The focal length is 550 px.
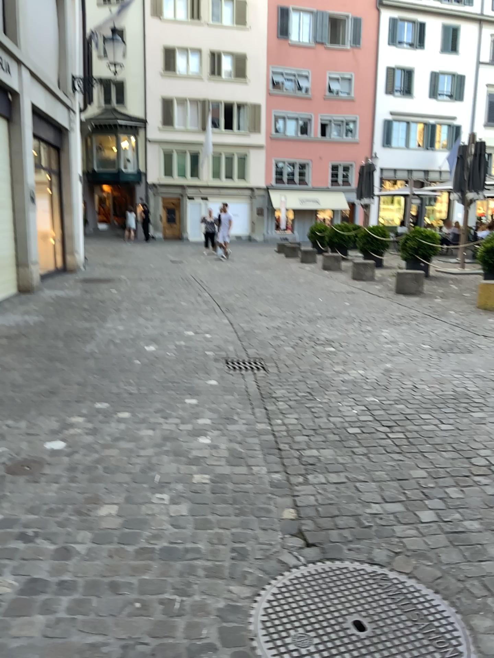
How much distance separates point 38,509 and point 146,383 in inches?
76.8

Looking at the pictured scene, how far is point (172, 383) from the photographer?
14.4ft

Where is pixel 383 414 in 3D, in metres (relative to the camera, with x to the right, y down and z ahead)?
(0.95, 0.64, 3.76)

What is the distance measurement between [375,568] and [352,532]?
0.24 m

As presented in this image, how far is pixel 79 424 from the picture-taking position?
3455 millimetres

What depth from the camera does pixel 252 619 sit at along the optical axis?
1826 millimetres

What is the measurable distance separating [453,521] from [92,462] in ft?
5.94

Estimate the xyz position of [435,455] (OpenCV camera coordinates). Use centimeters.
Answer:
(107, 75, 308)

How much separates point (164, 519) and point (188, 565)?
0.34 meters

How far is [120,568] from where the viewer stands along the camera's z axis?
80.7 inches

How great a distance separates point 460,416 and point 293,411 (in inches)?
44.5

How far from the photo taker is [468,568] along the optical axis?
2.08 metres

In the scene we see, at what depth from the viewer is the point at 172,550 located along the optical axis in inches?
85.8

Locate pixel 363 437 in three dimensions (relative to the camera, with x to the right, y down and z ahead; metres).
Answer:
(0.72, 0.71, 3.37)

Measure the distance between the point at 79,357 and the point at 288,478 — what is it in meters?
2.71

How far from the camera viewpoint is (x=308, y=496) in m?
2.66

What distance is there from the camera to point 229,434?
3.42 meters

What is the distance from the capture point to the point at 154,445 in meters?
3.20
